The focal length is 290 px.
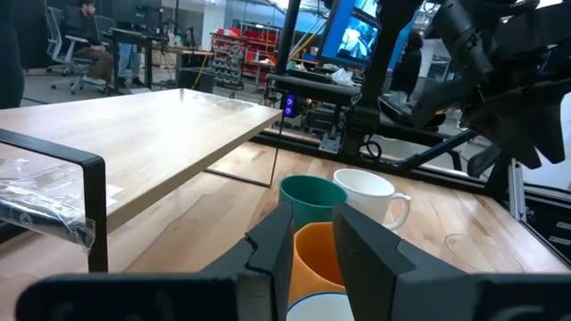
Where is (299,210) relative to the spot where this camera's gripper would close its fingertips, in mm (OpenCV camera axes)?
(2, 31, 198)

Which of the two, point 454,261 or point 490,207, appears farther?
point 490,207

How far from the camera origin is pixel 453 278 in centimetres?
4.0

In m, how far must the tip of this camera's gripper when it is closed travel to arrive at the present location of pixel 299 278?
0.114

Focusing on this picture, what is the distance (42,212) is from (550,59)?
394 millimetres

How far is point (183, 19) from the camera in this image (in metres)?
3.517

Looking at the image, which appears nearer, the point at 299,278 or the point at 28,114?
the point at 299,278

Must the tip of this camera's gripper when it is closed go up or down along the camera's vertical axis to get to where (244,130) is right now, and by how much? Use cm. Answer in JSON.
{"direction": "up", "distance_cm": 5.9}

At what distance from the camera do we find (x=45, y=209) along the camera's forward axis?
0.143 m

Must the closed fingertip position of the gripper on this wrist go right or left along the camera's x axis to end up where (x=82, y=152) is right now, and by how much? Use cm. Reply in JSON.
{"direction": "left", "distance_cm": 11.4}

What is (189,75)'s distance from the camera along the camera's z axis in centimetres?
324.0

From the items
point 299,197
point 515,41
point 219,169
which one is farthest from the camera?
point 219,169

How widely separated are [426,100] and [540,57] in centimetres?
9.7

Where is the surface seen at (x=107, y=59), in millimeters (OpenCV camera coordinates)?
(-2001, -1160, 3168)

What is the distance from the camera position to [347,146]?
2.530 ft

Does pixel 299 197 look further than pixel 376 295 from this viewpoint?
Yes

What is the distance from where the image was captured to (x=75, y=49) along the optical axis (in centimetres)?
319.2

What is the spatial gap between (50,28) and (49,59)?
34.1 cm

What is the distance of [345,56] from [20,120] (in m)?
0.928

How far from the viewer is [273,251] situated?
0.067 meters

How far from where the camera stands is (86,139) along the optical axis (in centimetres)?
24.3

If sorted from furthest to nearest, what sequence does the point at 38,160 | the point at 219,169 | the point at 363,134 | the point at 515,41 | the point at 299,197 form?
the point at 363,134, the point at 219,169, the point at 299,197, the point at 515,41, the point at 38,160

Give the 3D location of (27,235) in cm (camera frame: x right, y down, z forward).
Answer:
(-26.3, 7.3, 28.8)

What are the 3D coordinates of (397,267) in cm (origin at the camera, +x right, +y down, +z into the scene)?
(2.3, 2.2, 6.0)

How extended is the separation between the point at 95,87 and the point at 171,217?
3699 mm

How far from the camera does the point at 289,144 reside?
31.24 inches

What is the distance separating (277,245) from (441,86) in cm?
29.7
